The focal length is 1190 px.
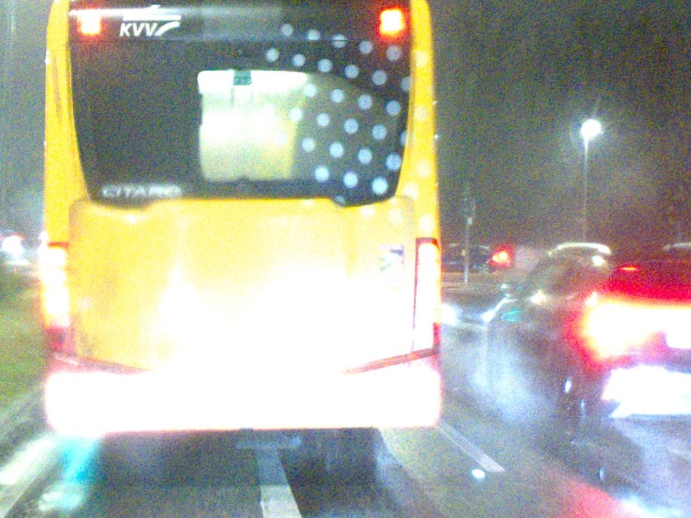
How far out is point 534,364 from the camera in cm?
1061

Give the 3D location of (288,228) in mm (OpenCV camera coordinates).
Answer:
(-343, -174, 7114)

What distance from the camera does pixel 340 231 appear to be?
7.17m

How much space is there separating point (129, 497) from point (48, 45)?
2.62 meters

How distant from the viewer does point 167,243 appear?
7042 millimetres

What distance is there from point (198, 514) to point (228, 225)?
163 centimetres

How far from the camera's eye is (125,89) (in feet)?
23.0

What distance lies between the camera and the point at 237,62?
23.2ft

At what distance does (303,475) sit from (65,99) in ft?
8.51

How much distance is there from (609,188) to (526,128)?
0.94 metres

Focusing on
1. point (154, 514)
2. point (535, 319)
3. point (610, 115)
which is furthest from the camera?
point (610, 115)

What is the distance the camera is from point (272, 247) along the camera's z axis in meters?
7.12

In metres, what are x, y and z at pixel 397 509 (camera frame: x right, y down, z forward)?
(0.31, 1.43, 7.17)

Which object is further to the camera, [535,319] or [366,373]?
[535,319]

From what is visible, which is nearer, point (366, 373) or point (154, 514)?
point (154, 514)

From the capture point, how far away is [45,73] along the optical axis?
22.6 ft

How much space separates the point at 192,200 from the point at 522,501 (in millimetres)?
2598

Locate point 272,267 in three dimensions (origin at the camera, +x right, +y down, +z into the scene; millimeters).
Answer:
(-441, 45, 7122)

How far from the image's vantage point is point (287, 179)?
7.10 meters

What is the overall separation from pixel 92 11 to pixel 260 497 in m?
2.99

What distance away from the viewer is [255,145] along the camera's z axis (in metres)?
7.09

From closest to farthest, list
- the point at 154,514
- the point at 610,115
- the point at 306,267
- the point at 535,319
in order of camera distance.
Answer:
the point at 154,514 < the point at 306,267 < the point at 535,319 < the point at 610,115

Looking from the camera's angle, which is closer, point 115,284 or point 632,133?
point 115,284
